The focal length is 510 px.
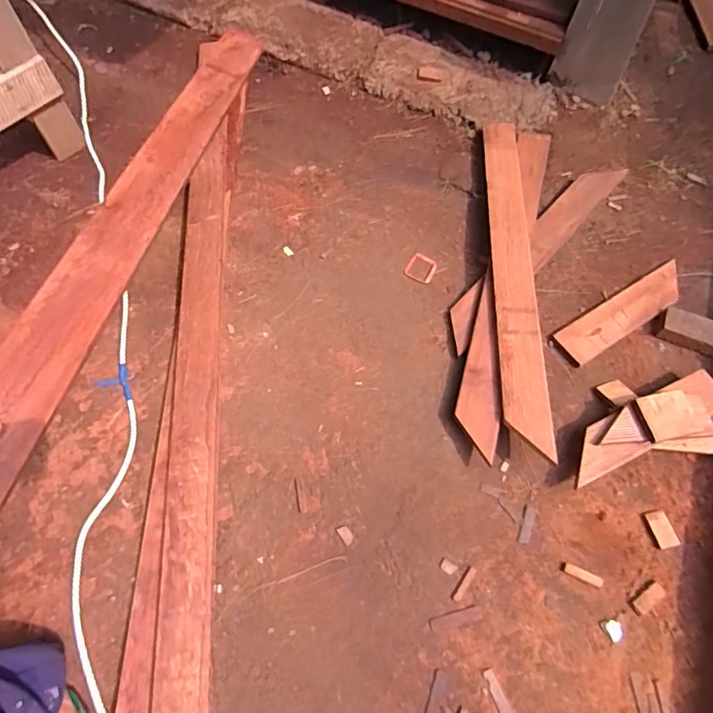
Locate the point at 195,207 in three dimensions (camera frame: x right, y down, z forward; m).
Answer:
(-0.392, -0.363, 1.244)

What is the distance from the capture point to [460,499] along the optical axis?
37.99 inches

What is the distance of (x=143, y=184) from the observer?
32.15 inches

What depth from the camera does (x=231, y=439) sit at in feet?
3.333

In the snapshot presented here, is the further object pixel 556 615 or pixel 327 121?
pixel 327 121

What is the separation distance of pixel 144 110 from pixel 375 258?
0.862 m

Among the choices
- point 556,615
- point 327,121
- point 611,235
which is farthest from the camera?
point 327,121

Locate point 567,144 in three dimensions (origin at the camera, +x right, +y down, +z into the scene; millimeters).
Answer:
(572, -574, 1384)

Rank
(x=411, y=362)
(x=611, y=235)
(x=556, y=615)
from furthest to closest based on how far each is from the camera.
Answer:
(x=611, y=235) > (x=411, y=362) > (x=556, y=615)

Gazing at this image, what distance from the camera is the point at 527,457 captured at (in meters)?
1.015

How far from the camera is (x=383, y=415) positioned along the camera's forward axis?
3.419 feet

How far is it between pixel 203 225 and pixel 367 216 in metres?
0.404

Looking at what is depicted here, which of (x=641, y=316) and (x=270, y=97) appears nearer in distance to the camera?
(x=641, y=316)

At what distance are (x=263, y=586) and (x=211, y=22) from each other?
1655mm

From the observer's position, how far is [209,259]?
3.765 ft

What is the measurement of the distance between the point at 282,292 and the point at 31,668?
815mm

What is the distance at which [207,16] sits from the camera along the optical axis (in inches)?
63.50

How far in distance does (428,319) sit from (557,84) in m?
0.861

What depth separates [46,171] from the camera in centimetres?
135.3

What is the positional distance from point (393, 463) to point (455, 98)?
1.056 metres

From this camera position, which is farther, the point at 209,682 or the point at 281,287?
the point at 281,287

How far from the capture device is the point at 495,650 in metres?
0.856

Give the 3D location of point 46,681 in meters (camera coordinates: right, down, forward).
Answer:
(-0.459, 0.480, 0.757)
